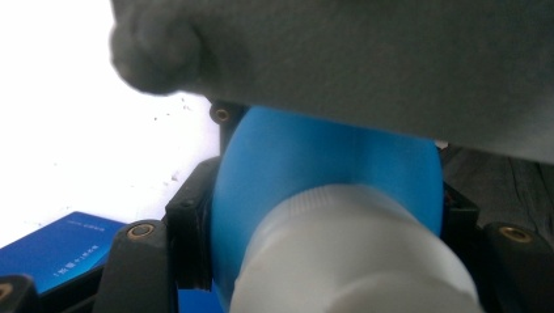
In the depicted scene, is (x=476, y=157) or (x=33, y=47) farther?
(x=476, y=157)

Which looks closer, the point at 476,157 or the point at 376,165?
the point at 376,165

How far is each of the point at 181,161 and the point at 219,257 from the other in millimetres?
283

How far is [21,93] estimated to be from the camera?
344 millimetres

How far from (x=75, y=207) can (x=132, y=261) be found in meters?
0.387

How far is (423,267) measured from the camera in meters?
0.053

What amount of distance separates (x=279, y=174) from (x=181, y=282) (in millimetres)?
48

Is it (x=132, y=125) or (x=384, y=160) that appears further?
(x=132, y=125)

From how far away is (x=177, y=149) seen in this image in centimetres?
34.9

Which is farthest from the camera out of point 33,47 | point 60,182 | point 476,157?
point 476,157

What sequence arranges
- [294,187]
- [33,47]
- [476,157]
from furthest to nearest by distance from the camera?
[476,157], [33,47], [294,187]

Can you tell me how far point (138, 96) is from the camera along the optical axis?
337mm

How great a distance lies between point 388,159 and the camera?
8.1cm

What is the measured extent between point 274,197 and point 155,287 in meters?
0.036

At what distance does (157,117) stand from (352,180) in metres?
0.315

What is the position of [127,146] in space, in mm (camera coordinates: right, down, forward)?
(-186, -13, 351)

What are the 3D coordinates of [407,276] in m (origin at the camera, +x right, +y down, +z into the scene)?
(0.024, 0.022, 0.051)

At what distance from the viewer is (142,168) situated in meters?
0.357

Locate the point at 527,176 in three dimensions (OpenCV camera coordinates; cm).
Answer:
(39.6, 3.1, 44.5)

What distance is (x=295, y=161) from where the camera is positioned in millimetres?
80

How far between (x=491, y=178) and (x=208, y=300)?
459 mm

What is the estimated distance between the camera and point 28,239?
304 millimetres

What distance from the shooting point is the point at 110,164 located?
35.8 cm
